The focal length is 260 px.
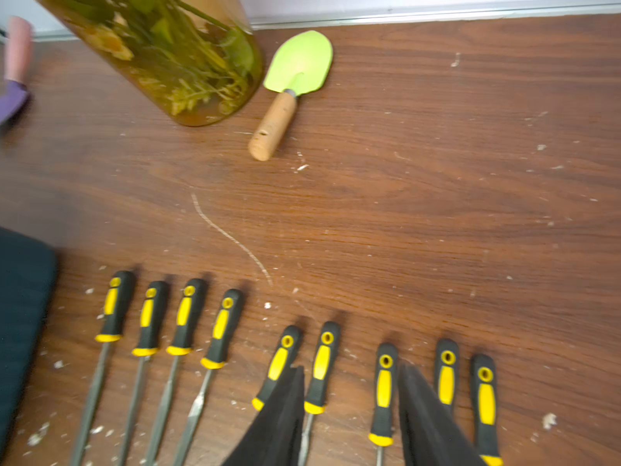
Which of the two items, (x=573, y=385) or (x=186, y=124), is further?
(x=186, y=124)

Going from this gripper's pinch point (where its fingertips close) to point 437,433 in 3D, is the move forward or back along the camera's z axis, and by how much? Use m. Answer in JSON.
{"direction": "back", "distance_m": 0.036}

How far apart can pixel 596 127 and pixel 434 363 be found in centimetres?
25.1

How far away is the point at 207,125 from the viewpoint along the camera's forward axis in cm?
34.9

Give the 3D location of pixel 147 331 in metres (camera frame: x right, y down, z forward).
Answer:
(-0.149, 0.085, 0.257)

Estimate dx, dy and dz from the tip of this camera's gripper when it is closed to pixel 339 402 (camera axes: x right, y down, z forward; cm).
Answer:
(1.3, 7.2, 10.7)

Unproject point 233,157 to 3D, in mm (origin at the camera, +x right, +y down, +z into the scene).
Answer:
(-90, -84, 320)

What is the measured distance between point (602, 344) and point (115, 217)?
48.0 centimetres

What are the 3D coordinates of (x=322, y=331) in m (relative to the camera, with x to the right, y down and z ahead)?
(0.011, 0.073, 0.207)

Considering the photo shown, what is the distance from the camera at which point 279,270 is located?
25.4 centimetres

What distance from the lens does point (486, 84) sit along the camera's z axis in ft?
0.86

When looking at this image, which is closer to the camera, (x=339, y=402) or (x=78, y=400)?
(x=339, y=402)

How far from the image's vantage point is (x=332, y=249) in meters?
0.25

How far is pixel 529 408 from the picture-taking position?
0.547 ft

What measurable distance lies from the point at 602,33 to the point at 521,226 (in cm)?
23.4

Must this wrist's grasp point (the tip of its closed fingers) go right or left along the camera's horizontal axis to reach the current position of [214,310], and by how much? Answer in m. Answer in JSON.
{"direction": "left", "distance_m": 0.100}

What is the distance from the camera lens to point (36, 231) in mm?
365

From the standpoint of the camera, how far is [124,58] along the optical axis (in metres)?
0.27

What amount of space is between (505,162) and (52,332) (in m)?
0.49

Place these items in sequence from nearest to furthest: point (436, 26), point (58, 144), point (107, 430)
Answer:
point (107, 430) → point (436, 26) → point (58, 144)

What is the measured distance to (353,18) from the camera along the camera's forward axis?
0.35 metres

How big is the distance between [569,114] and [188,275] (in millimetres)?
403

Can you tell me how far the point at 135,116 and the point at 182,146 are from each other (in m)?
0.11

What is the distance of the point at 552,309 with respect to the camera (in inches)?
7.15

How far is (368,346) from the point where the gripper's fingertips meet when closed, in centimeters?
12.6

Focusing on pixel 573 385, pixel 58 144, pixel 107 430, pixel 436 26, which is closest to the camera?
pixel 573 385

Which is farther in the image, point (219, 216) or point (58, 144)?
point (58, 144)
